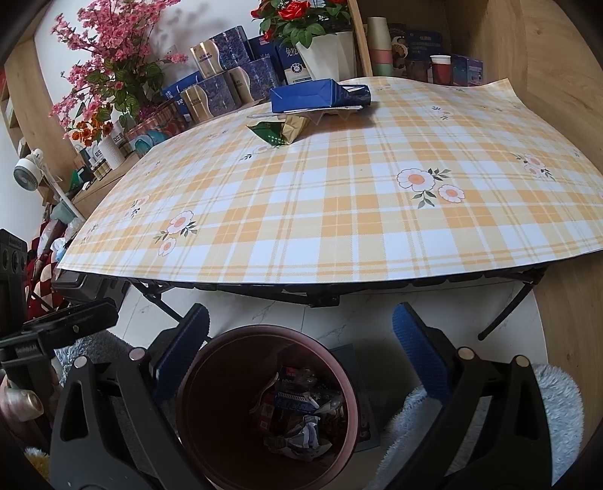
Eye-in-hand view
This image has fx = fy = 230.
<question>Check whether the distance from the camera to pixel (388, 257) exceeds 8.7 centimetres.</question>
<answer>yep</answer>
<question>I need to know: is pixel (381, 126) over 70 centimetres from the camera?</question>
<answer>nope</answer>
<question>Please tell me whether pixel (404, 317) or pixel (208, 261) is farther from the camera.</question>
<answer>pixel (208, 261)</answer>
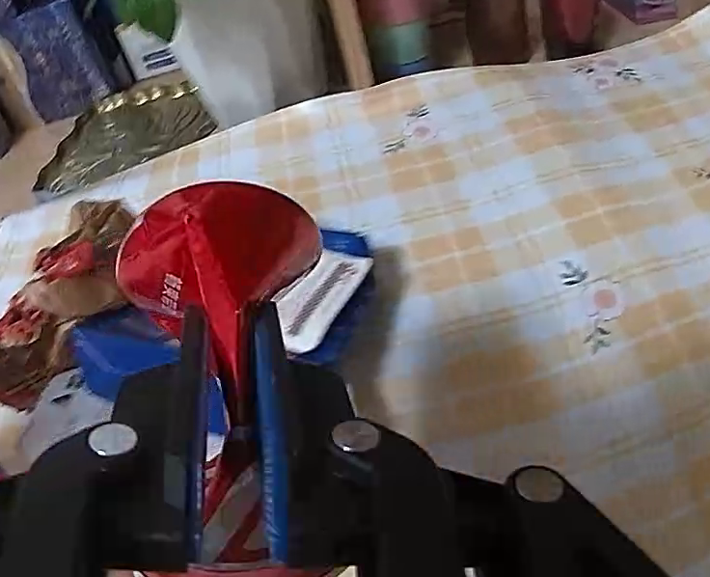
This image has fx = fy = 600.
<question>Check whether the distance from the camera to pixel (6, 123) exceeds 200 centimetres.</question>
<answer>nope</answer>
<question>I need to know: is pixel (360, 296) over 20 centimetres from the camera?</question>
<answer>yep</answer>
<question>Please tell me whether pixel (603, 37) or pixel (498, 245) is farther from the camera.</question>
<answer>pixel (603, 37)</answer>
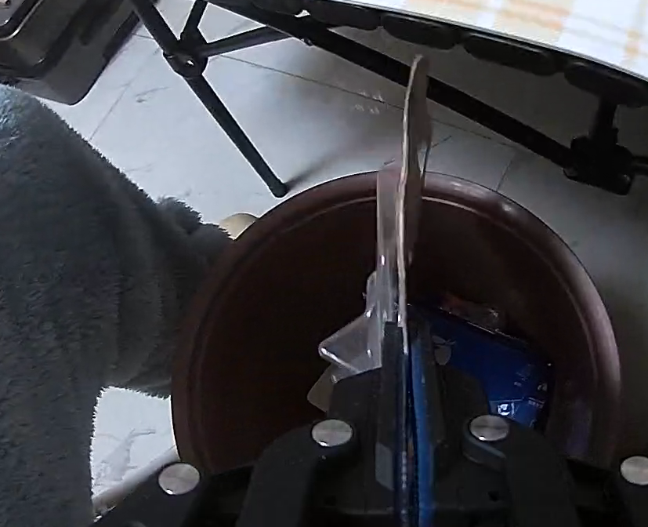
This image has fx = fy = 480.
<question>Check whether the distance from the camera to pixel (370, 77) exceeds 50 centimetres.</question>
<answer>yep</answer>
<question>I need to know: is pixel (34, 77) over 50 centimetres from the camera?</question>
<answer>yep</answer>
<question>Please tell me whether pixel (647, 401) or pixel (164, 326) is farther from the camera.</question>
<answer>pixel (647, 401)</answer>
